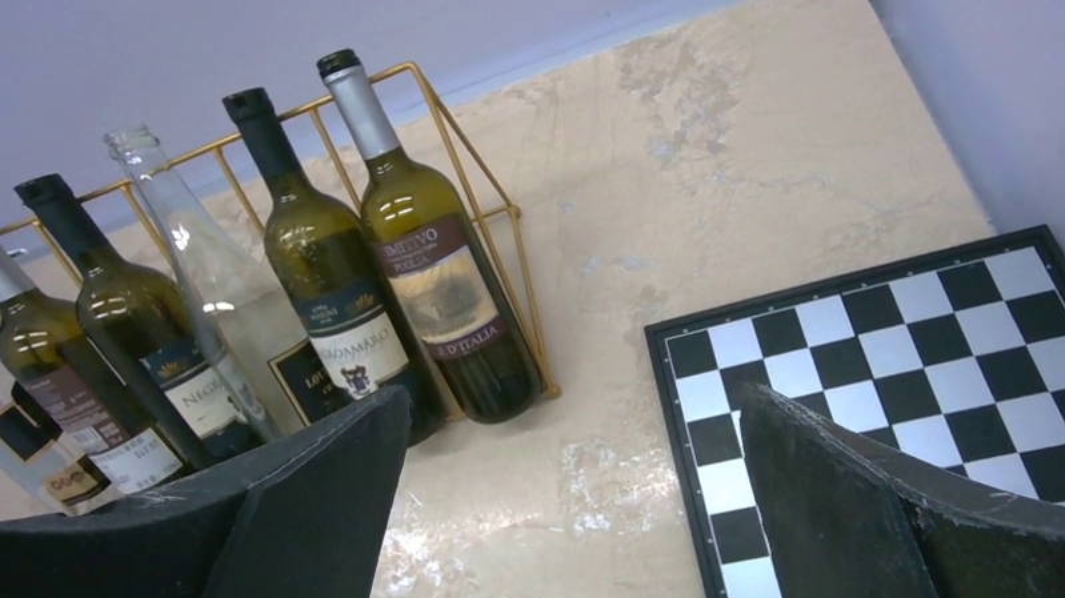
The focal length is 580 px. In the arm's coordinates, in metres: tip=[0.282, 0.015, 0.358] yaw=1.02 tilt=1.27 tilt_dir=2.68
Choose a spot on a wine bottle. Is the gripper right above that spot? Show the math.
Wine bottle: pixel (413, 213)
Where the gripper would land: (696, 541)
Error right in the picture ≈ -0.157 m
Error up in the picture ≈ 0.204 m
Picture right, in the arm's axes = (cos(yaw), sin(yaw)) = (cos(1.02), sin(1.02)) = (0.523, 0.852)
Picture up, in the arm's axes = (-sin(yaw), cos(yaw)) = (-0.852, 0.523)
Move = error right · picture right + error up · picture up = -0.157 · (0.523, 0.852) + 0.204 · (-0.852, 0.523) = (-0.256, -0.027) m
New position = tip + move = (0.282, 0.015) + (-0.256, -0.027) = (0.026, -0.012) m
Distance to move = √((-0.256)² + (-0.027)²) = 0.257 m
Lined up (within 0.02 m)? 0.257 ≥ 0.02, so no
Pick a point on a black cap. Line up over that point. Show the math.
Black cap: pixel (248, 105)
Where the gripper would land: (696, 541)
Error right in the picture ≈ -0.253 m
Error up in the picture ≈ 0.266 m
Picture right, in the arm's axes = (cos(yaw), sin(yaw)) = (cos(1.02), sin(1.02)) = (0.523, 0.852)
Picture up, in the arm's axes = (-sin(yaw), cos(yaw)) = (-0.852, 0.523)
Move = error right · picture right + error up · picture up = -0.253 · (0.523, 0.852) + 0.266 · (-0.852, 0.523) = (-0.359, -0.076) m
New position = tip + move = (0.282, 0.015) + (-0.359, -0.076) = (-0.077, -0.061) m
Distance to move = √((-0.359)² + (-0.076)²) = 0.367 m
Lined up to begin with (within 0.02 m)? 0.367 ≥ 0.02, so no
